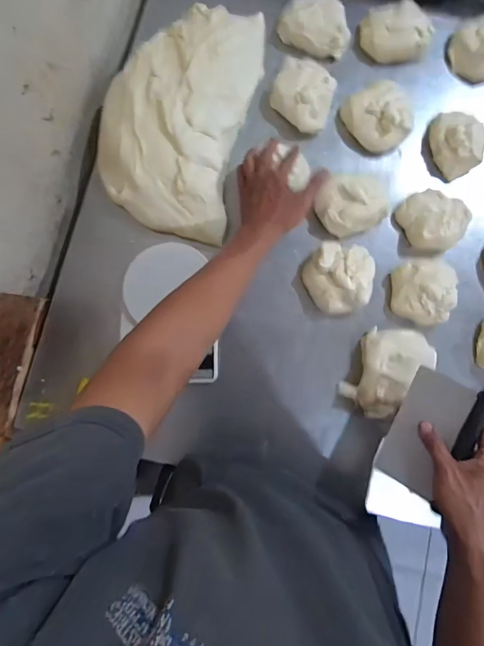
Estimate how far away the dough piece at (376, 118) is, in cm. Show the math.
Edges: (348, 133), (407, 96)
Real span: about 11.8 cm
Span in the image = sqrt((407 - 348)^2 + (133 - 96)^2) = 70 px
Focal length: about 370 px
Distance = focal length * real span / span in the image = 370 * 11.8 / 70 = 62.4 cm
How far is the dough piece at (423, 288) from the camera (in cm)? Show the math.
Edges: (423, 258), (423, 326)
Real span: about 10.9 cm
Span in the image = 326 - 258 = 68 px
Distance = focal length * real span / span in the image = 370 * 10.9 / 68 = 59.3 cm
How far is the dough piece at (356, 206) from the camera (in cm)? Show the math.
Edges: (313, 206), (389, 206)
Real span: about 12.4 cm
Span in the image = 389 - 313 = 76 px
Distance = focal length * real span / span in the image = 370 * 12.4 / 76 = 60.4 cm
